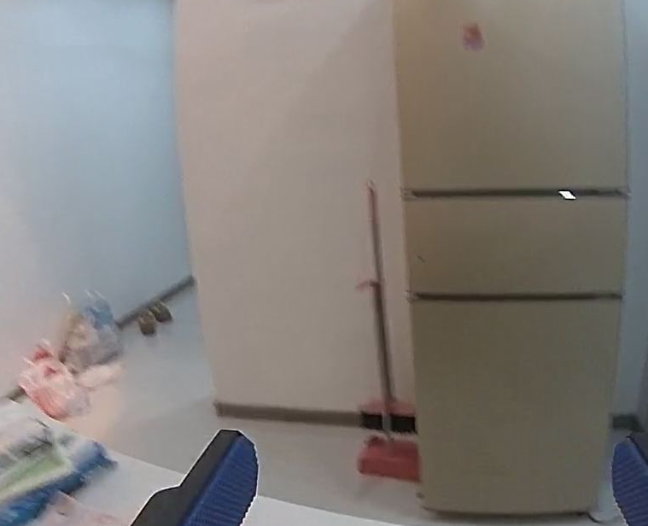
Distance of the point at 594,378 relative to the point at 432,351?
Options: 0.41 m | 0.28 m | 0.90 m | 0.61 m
0.41 m
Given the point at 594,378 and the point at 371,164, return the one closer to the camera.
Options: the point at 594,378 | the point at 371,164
the point at 594,378
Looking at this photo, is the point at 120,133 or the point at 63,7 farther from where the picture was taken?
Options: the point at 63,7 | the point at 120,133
the point at 120,133
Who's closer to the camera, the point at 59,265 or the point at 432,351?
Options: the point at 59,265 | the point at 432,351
the point at 432,351
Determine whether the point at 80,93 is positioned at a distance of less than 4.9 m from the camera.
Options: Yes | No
Yes
